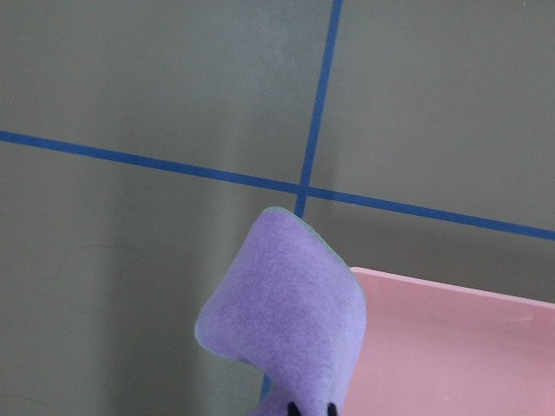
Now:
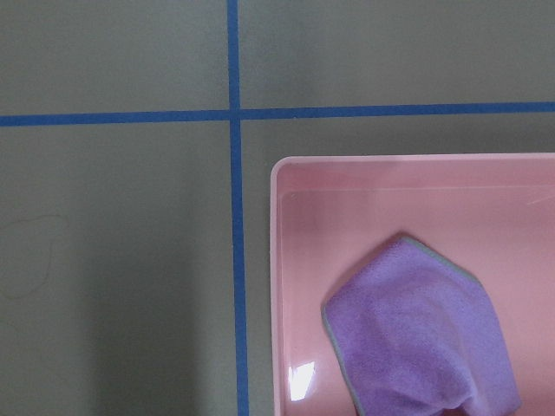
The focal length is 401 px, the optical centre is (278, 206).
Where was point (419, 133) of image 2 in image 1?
[458, 241]
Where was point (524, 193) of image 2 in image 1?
[535, 312]
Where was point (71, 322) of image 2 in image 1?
[126, 344]
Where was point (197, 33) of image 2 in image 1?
[285, 110]
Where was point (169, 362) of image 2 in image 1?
[203, 395]
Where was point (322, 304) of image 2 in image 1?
hidden
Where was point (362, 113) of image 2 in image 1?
[413, 212]
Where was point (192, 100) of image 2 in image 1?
[269, 169]
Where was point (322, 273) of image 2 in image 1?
hidden
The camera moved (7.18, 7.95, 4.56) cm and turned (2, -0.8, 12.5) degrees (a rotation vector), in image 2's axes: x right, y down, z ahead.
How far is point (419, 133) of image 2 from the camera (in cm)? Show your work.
Match in image 1: (458, 241)
Lens distortion: small
Without the rotation = (458, 241) rotated by (-2, 0.8, -12.5) degrees = (470, 215)
Parallax in y = 215 - 133 = 82 px
Pixels from centre = 215 - 206 = 9 px
Depth = (focal length * move down - pixels from centre * move ahead) / parallax = (401 * 7.95 - 9 * 4.56) / 82 = (3187.95 - 41.04) / 82 = 3146.91 / 82 = 38.4 cm
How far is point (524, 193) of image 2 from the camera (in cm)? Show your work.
Match in image 1: (535, 312)
Lens distortion: small
Without the rotation = (535, 312) rotated by (-2, 0.8, -12.5) degrees = (564, 268)
Parallax in y = 268 - 193 = 75 px
Pixels from centre = 268 - 206 = 62 px
Depth = (focal length * move down - pixels from centre * move ahead) / parallax = (401 * 7.95 - 62 * 4.56) / 75 = (3187.95 - 282.72) / 75 = 2905.23 / 75 = 38.7 cm
